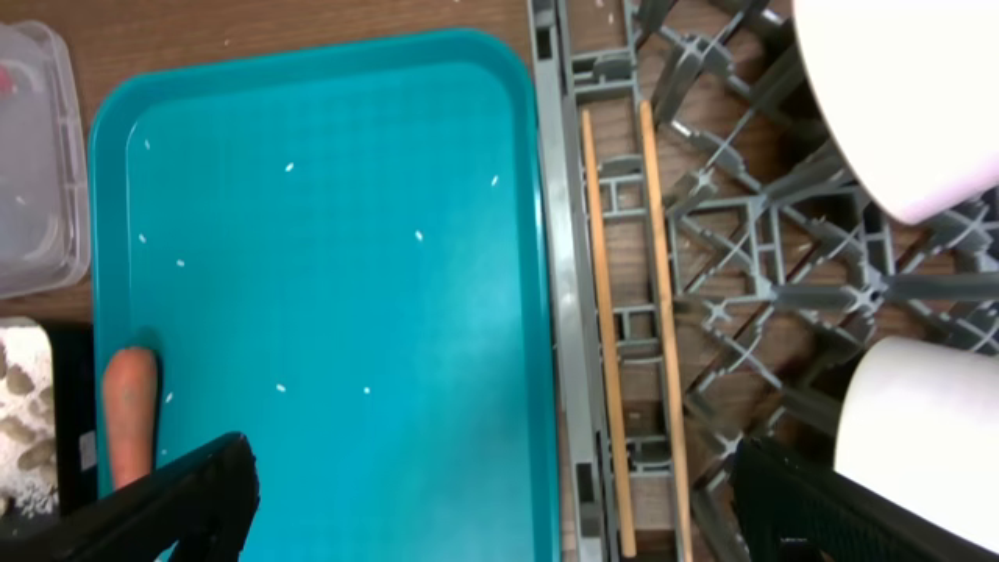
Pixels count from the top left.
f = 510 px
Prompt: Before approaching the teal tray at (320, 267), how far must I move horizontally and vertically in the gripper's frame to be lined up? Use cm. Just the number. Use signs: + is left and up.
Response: [11.2, -5.6]

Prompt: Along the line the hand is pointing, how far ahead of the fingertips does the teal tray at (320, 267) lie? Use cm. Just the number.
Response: 22.2

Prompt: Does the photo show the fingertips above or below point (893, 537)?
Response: above

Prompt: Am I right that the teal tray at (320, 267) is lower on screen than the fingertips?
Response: no

